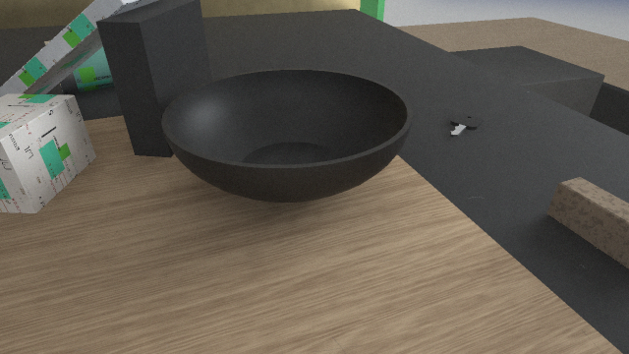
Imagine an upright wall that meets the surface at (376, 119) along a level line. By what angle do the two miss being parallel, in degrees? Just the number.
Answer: 36
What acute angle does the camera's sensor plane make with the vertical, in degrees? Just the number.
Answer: 33
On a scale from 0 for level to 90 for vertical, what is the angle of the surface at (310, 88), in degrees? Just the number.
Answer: 66
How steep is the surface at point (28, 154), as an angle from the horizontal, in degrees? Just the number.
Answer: 90
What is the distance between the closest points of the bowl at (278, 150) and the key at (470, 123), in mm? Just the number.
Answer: 79
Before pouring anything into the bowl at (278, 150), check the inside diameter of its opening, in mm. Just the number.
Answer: 164
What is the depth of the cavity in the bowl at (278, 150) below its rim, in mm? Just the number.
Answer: 50
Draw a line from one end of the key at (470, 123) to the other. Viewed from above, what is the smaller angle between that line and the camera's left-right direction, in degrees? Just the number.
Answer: 53
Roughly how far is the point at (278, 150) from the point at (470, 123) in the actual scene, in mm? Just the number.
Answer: 186
